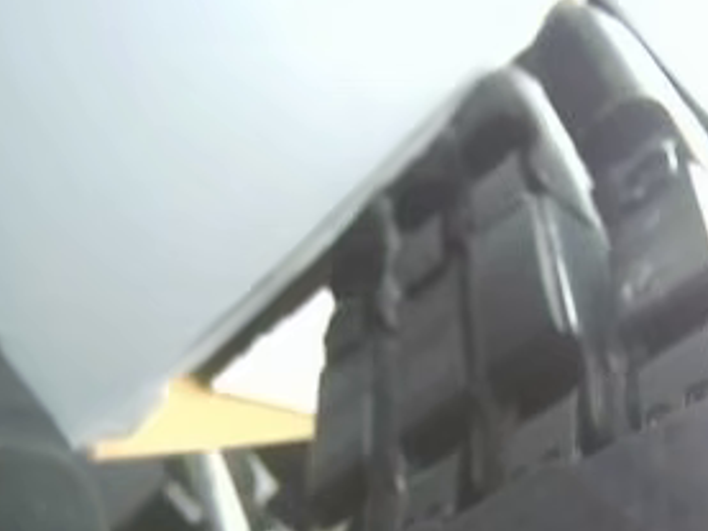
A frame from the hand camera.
The distance from the camera to the spot at pixel column 428, row 88 comes out to 17 cm.
The distance from the camera to the spot at pixel column 387, row 8 comes out to 18 cm.
A straight line from the spot at pixel column 67, row 162 to the spot at pixel column 136, row 271 would be 3 cm long.
The range from the camera to the spot at pixel column 67, row 162 is 19 cm.
From the viewpoint of this photo, the spot at pixel column 136, row 271 is 18 cm away.
The image puts the spot at pixel column 90, row 396 at a depth of 18 cm.
